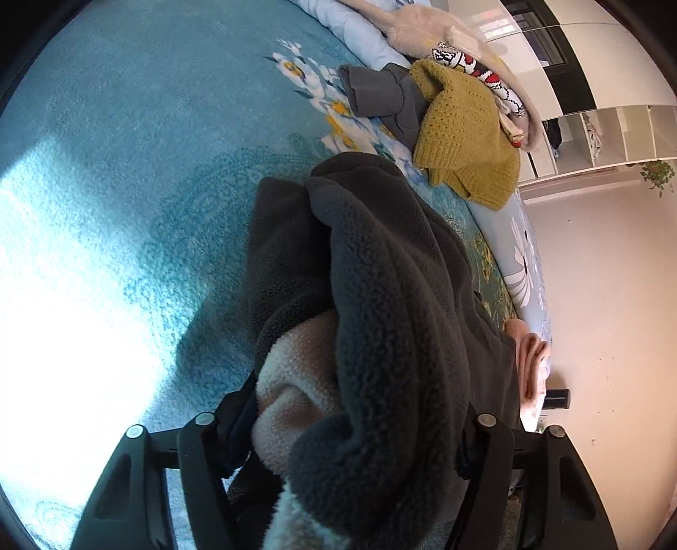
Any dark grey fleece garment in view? yes
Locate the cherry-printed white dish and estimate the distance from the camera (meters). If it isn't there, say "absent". absent
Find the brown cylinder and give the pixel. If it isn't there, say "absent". absent
